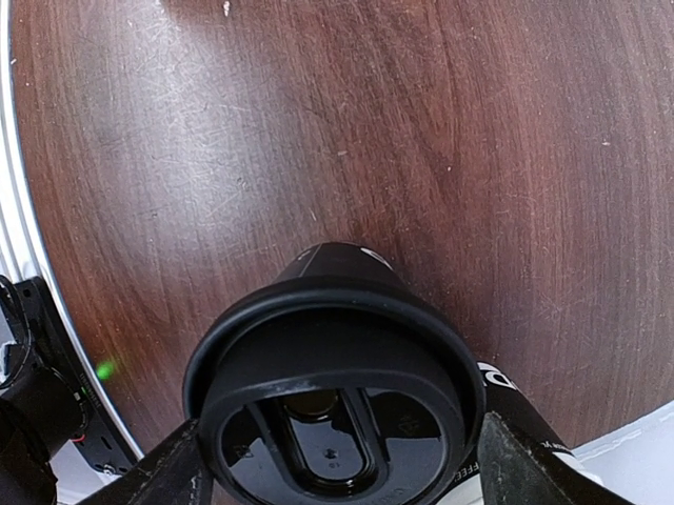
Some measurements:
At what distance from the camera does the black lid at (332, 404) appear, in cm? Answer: 7.9
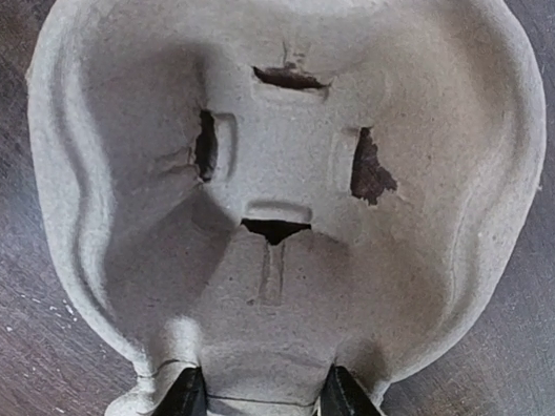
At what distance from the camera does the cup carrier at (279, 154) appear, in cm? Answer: 9.8
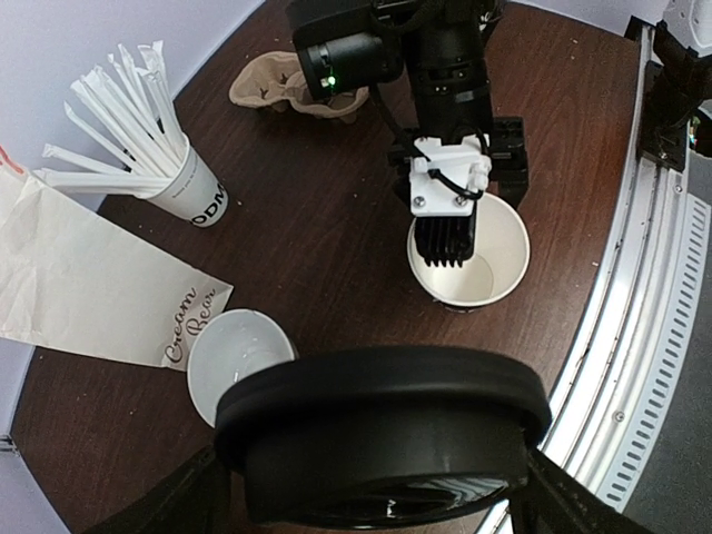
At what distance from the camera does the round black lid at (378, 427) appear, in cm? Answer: 5.9
